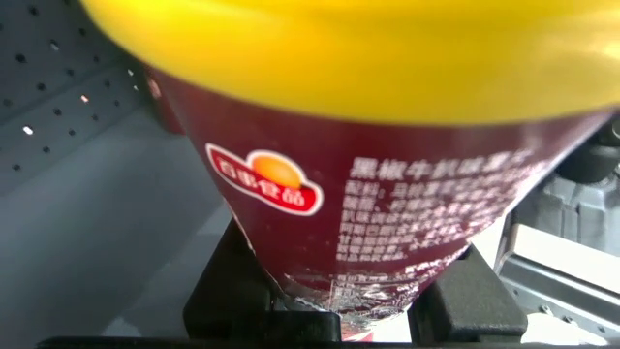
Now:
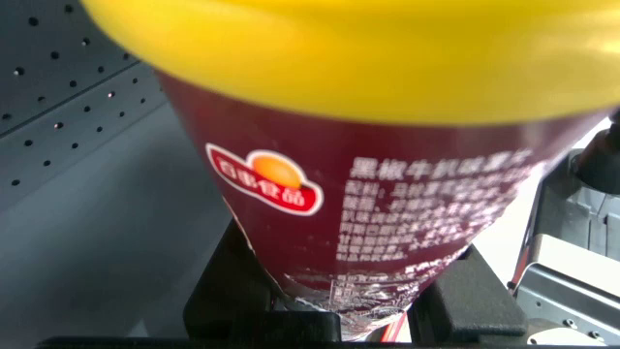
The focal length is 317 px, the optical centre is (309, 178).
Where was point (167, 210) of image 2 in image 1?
[160, 195]
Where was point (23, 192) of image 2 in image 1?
[22, 178]
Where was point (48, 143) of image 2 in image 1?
[47, 130]
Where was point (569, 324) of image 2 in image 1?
[544, 310]
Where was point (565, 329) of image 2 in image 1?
[541, 314]
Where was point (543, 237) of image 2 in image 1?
[520, 227]
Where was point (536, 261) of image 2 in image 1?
[513, 251]
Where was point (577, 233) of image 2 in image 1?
[551, 222]
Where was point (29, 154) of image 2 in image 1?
[29, 140]
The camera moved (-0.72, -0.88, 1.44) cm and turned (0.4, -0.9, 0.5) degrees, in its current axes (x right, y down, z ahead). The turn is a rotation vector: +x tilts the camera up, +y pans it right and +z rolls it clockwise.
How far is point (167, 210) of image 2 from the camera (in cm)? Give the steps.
Same point in image 1: (160, 195)
Lens distortion: small
With the camera's turn undone = (160, 195) rotated by (-0.4, 0.9, -0.5) degrees = (166, 198)
Shift in y = 198 − 210 = -12 px
Pixels from centre = 198 − 178 = 20 px
Depth = (focal length × move down − pixels from centre × move ahead) / shift = (317 × (-0.88) − 20 × 1.44) / (-12) = (-278.96 − 28.8) / (-12) = -307.76 / (-12) = 25.6 cm
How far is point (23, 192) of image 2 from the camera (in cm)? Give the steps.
Same point in image 1: (22, 178)
Lens distortion: small
With the camera's turn undone = (22, 178) rotated by (-0.4, 0.9, -0.5) degrees = (31, 183)
Shift in y = 183 − 192 = -9 px, too small to triangulate
Depth by eye ≈ 25.4 cm
